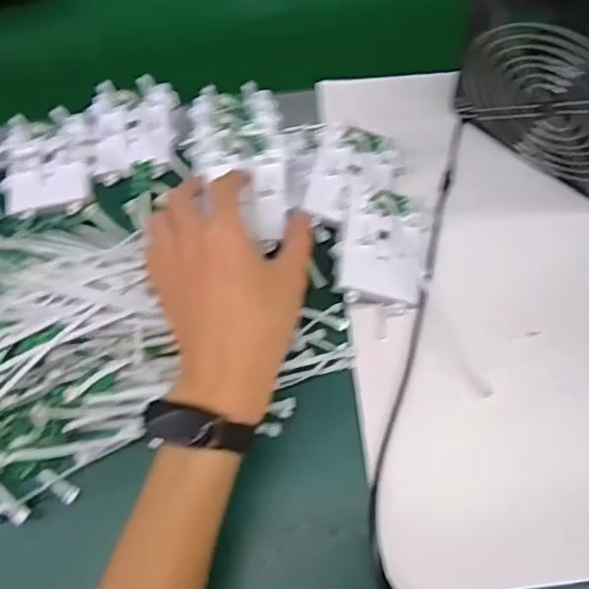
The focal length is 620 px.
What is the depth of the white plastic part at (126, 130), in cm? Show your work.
Endpoints: (109, 81), (109, 186)
Actual span ≈ 8.6 cm
Span in pixels = 186 - 81 = 105 px
Distance = focal length × actual span / span in pixels = 620 × 8.6 / 105 = 50.8 cm
